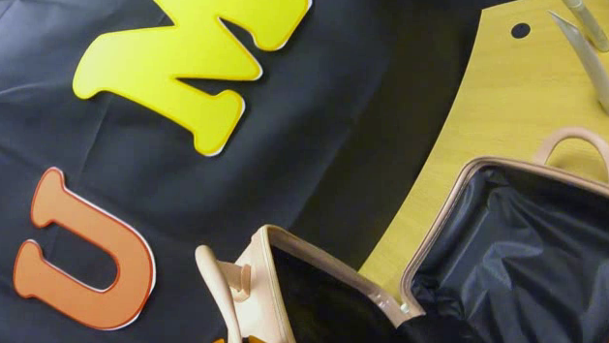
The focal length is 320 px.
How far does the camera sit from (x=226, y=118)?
423 mm

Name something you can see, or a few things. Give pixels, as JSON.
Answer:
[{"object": "suitcase lid", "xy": [261, 291]}]

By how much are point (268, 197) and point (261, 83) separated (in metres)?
0.192

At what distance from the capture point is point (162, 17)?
0.377 metres

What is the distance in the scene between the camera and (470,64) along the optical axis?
0.562 m

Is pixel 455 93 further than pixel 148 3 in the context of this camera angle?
Yes

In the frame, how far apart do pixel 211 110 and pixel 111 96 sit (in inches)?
6.12

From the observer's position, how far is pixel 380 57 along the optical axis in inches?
18.55

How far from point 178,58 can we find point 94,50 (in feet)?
0.461

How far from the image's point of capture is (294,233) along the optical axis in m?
0.468

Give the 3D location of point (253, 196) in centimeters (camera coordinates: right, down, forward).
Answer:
(-7.5, 4.1, 44.7)

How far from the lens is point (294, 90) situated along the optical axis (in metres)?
0.445

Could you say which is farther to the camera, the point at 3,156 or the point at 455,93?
the point at 455,93

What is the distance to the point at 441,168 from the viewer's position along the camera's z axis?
0.520 m

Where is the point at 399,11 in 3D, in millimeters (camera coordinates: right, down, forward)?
(189, -332, 473)

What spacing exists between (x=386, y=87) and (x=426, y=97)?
8.4 cm

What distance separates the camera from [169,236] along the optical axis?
1.391ft
